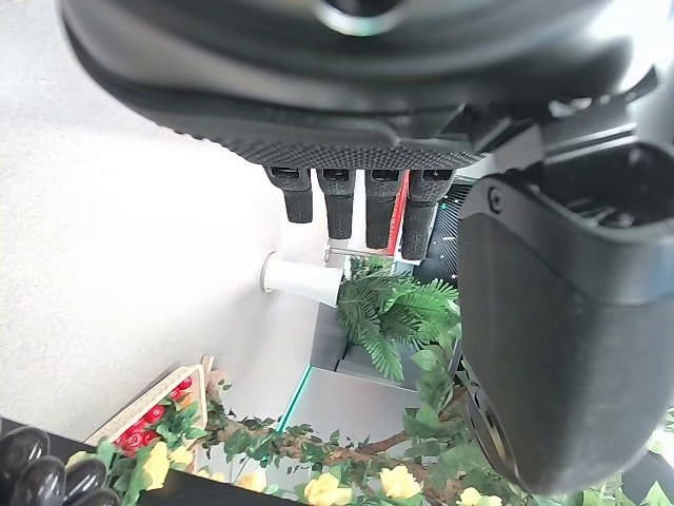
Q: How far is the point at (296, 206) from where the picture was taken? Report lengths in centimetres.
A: I'd say 15 centimetres.
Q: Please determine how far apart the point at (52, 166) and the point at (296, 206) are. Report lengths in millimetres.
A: 830 millimetres or so.
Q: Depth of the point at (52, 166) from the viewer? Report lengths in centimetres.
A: Looks like 68 centimetres.
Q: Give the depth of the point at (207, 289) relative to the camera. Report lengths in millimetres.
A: I'd estimate 1392 millimetres.
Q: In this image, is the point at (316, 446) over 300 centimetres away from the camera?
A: no
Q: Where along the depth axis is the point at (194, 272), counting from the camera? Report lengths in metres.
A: Looks like 1.28 metres.
